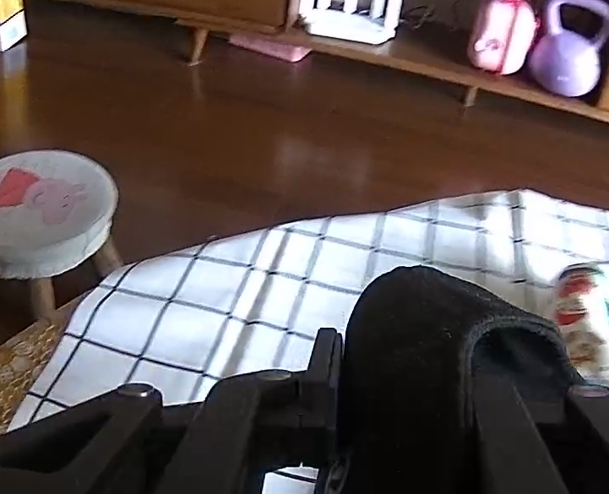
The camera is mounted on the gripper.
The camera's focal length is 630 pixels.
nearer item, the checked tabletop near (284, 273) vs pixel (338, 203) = checked tabletop near (284, 273)
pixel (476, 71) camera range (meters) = 1.58
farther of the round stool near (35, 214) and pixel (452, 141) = pixel (452, 141)
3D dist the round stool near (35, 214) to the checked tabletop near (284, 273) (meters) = 0.65
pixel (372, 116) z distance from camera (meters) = 1.66
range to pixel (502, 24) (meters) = 1.46
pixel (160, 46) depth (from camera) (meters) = 1.84
